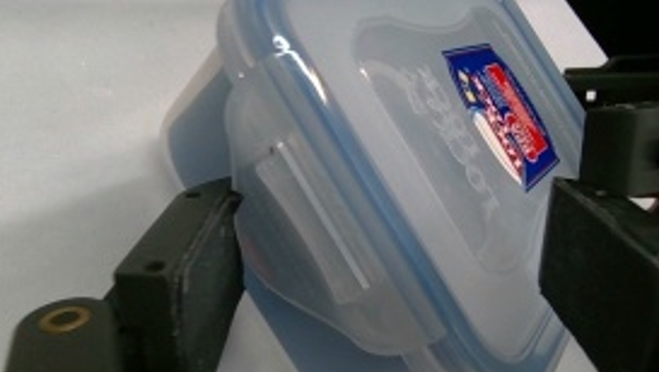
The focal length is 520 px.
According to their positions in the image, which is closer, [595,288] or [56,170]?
[595,288]

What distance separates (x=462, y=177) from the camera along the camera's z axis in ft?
0.332

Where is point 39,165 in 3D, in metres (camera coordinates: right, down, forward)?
(-0.059, -0.004, 0.107)

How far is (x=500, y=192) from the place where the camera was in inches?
4.24

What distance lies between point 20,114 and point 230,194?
54 millimetres

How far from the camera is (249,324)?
11.8cm

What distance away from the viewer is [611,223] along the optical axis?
72mm

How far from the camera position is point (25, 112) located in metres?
0.111

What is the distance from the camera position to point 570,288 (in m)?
0.082

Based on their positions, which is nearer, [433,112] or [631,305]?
[631,305]

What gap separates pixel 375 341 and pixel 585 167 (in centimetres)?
7.7

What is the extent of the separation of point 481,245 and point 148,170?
7.6 centimetres

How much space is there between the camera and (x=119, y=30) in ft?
0.450

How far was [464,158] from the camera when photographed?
0.104 metres

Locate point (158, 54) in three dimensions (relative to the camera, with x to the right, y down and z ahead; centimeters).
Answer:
(-4.5, -3.5, 14.1)

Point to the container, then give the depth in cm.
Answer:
(397,163), 9.1 cm

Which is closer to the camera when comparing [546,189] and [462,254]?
[462,254]

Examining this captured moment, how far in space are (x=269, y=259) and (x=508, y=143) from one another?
0.062m
